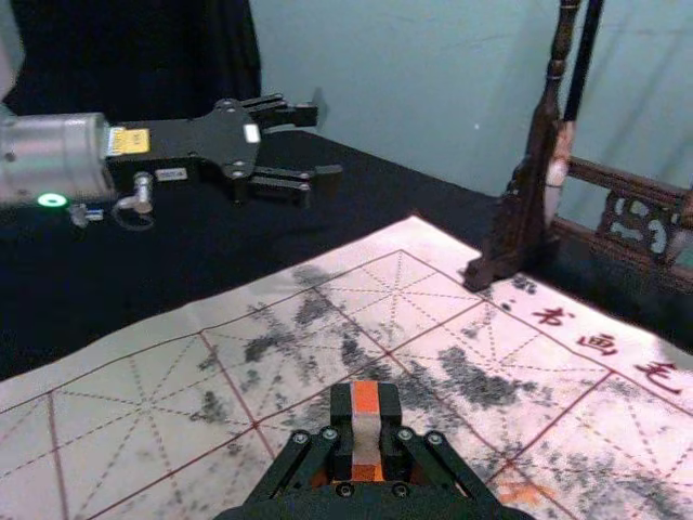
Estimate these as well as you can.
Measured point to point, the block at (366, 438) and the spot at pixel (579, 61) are 24.8 cm apart.
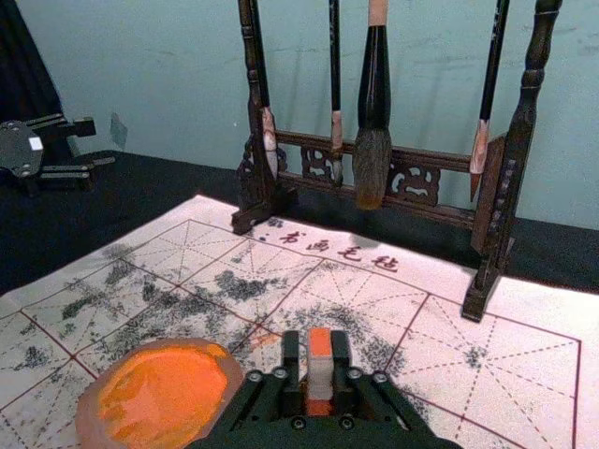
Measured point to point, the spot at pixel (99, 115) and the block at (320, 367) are 80.1 cm apart.
